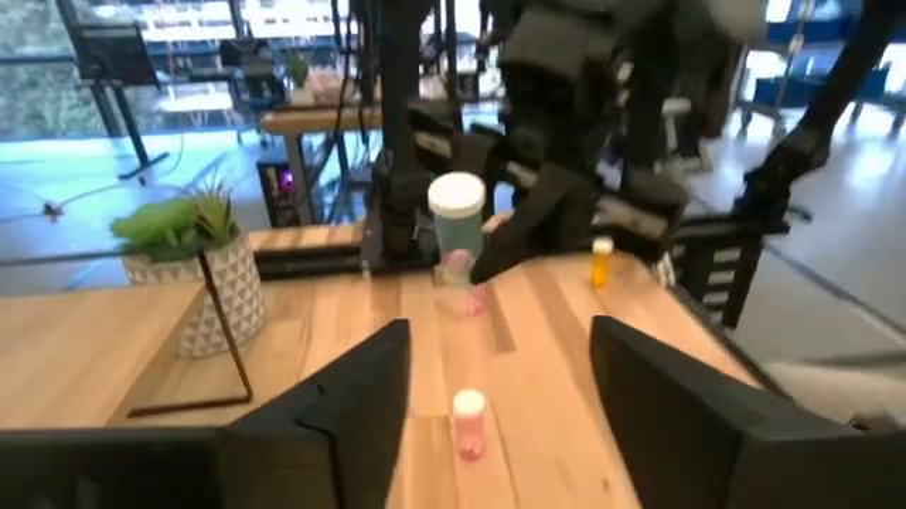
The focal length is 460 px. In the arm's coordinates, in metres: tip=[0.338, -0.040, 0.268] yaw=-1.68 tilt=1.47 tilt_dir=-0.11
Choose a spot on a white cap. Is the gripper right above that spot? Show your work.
White cap: pixel (457, 188)
Going straight down, the gripper lands: below the picture
Error right in the picture: about -0.011 m
Error up in the picture: about 0.124 m
Picture right, in the arm's axes = (cos(yaw), sin(yaw)) = (cos(-1.68), sin(-1.68)) = (-0.109, -0.994)
Picture up, in the arm's axes = (-sin(yaw), cos(yaw)) = (0.994, -0.109)
Move = error right * picture right + error up * picture up = -0.011 * (-0.109, -0.994) + 0.124 * (0.994, -0.109) = (0.124, -0.003) m
New position = tip + move = (0.338, -0.040) + (0.124, -0.003) = (0.462, -0.043) m
Length of the move = sqrt(0.124^2 + (-0.003)^2) = 0.124 m
Lined up (within 0.02 m)? 0.124 >= 0.02, so no
